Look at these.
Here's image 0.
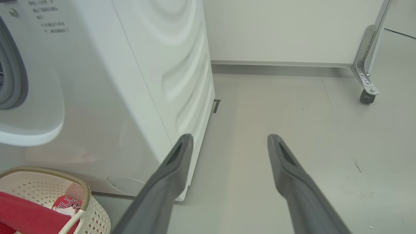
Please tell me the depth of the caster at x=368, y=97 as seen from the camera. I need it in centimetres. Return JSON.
{"value_cm": 66.5}
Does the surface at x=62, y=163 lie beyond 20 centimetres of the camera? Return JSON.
{"value": true}
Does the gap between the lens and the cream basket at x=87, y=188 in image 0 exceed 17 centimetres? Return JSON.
{"value": true}
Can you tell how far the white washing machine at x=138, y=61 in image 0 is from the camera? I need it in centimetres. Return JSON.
{"value_cm": 28.1}
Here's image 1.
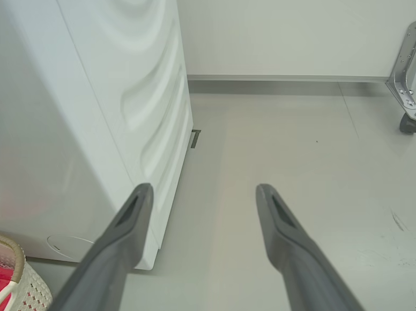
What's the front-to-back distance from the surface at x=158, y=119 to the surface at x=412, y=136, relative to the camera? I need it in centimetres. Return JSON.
{"value_cm": 24.9}
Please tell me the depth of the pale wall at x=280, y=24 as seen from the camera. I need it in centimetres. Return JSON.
{"value_cm": 76.0}
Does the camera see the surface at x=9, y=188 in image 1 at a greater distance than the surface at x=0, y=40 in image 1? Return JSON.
{"value": true}
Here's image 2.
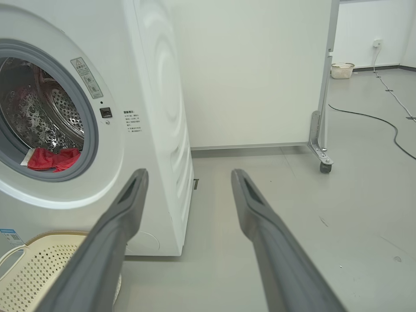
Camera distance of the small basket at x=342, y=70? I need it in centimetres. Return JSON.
{"value_cm": 261.0}
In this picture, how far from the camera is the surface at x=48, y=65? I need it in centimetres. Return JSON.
{"value_cm": 38.7}
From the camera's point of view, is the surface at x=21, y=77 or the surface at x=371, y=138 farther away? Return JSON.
{"value": "surface at x=371, y=138"}
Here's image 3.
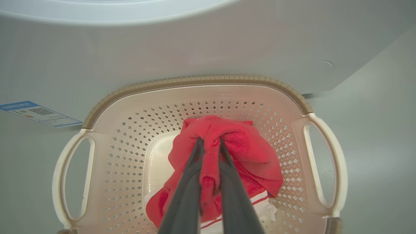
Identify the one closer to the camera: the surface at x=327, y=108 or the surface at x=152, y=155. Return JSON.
{"value": "surface at x=152, y=155"}
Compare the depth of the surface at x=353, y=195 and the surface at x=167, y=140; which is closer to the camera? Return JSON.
{"value": "surface at x=167, y=140"}
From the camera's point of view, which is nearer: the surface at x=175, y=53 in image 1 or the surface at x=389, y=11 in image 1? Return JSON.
{"value": "surface at x=175, y=53 in image 1"}
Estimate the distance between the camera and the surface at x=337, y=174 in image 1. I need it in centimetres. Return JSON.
{"value_cm": 64.6}
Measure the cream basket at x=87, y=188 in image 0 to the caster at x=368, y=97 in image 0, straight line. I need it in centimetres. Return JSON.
{"value_cm": 91.3}
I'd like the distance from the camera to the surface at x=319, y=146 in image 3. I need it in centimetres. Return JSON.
{"value_cm": 38.2}
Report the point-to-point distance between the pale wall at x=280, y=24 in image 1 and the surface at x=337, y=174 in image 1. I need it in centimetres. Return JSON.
{"value_cm": 43.1}
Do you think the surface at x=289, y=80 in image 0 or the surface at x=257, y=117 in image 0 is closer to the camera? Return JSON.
{"value": "surface at x=257, y=117 in image 0"}
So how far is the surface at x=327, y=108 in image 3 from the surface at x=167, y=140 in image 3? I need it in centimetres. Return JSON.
{"value_cm": 42.4}
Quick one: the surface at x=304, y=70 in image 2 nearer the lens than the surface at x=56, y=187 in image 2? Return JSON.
{"value": false}
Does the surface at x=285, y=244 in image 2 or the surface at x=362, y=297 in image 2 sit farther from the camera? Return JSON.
{"value": "surface at x=362, y=297 in image 2"}
